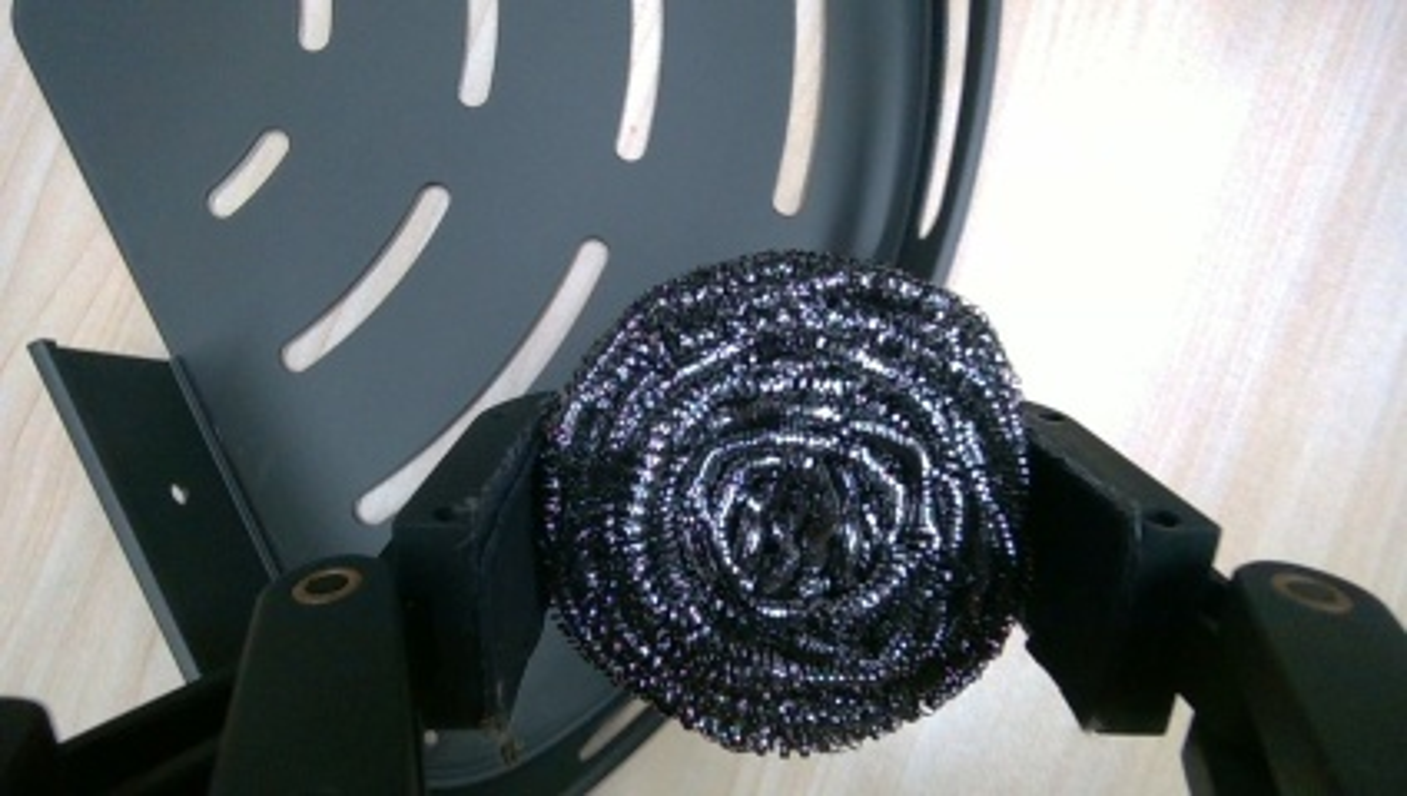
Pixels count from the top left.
[request] Does the coiled steel-wool scourer at (x=784, y=459) surpass 0.9 inches in width? Write 1 for yes and 0 for no.
[reply] 1
[request] What's the depth of the coiled steel-wool scourer at (x=784, y=459) in this frame? Use a full sentence.
[reply] The coiled steel-wool scourer at (x=784, y=459) sits 3.0 inches from the camera.
